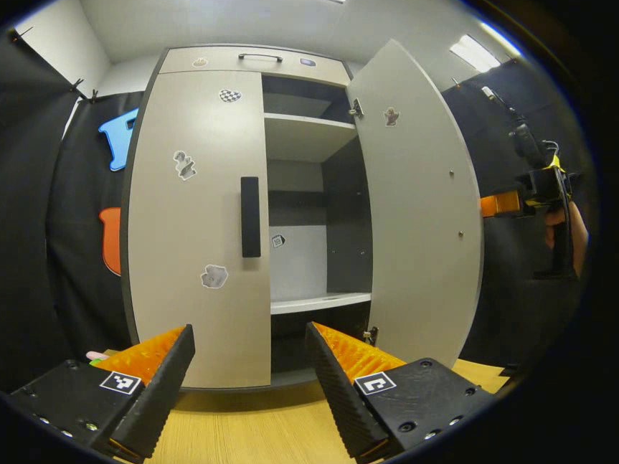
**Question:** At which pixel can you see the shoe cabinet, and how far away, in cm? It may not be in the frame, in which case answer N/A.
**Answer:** 237,58, 38.0 centimeters

